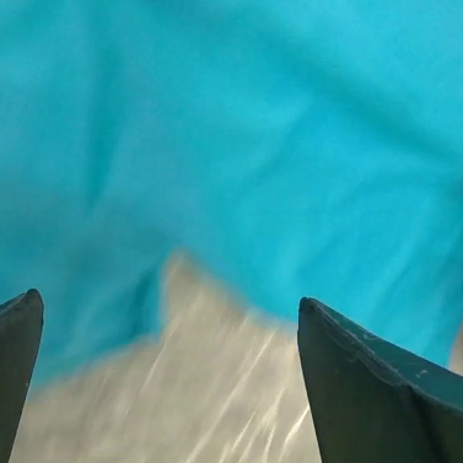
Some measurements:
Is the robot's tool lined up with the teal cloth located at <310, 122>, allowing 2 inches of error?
no

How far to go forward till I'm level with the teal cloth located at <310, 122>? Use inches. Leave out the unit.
7.4

